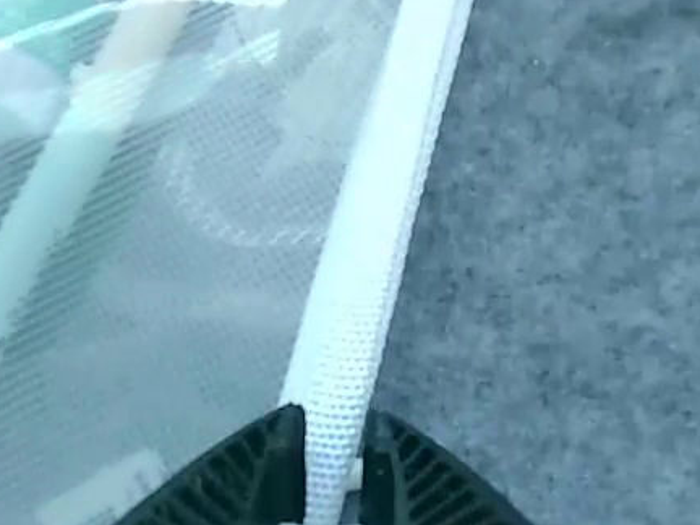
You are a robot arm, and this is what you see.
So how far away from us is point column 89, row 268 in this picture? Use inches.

Approx. 5.8 in

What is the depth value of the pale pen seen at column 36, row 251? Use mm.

Approx. 149 mm

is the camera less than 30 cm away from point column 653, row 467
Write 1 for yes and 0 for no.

1

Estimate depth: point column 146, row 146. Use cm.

Approx. 15.1 cm

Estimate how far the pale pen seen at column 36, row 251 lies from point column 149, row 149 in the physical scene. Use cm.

Approx. 3.1 cm

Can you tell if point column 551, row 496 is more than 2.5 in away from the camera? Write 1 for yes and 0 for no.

1

